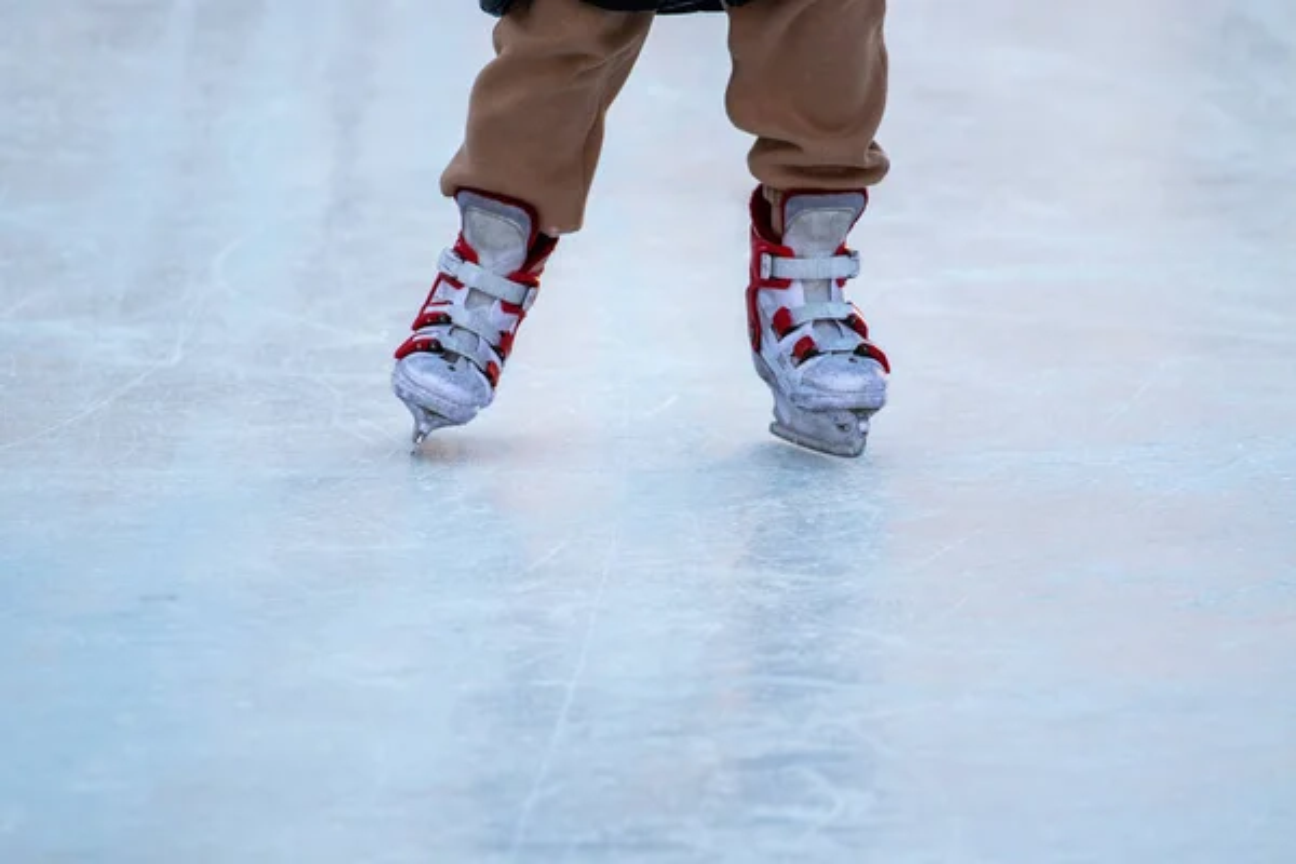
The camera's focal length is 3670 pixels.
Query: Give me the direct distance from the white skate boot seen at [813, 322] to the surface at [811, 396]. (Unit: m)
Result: 0.09 metres.
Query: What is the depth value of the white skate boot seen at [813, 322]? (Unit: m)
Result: 3.13 metres.
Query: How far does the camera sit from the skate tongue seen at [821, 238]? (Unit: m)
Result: 3.14 metres.
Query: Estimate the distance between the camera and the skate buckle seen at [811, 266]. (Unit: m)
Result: 3.13 metres.
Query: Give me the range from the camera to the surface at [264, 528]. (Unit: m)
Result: 2.84 metres.
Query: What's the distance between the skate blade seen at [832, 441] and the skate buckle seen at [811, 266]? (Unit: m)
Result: 0.16 metres.
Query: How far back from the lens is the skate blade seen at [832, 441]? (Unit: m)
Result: 3.08 metres.
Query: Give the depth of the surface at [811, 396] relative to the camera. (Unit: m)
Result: 3.07 metres.
